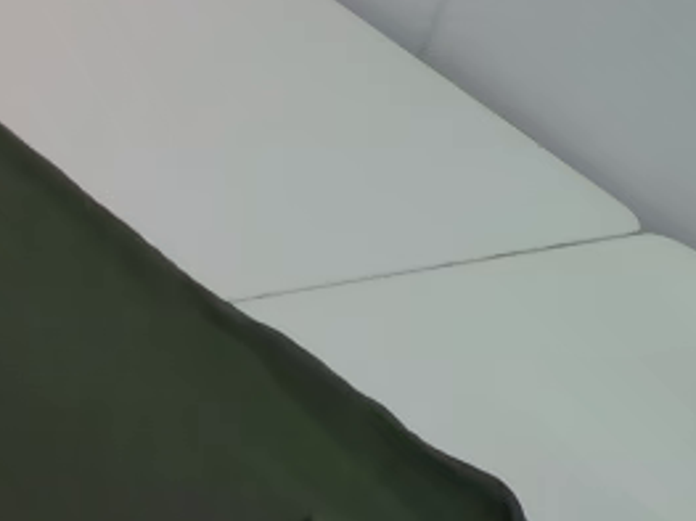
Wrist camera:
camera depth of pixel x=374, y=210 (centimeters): 78.4
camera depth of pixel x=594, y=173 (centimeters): 96.9
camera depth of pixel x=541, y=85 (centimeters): 98.6
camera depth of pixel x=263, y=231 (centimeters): 71.1
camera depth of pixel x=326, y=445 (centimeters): 56.2
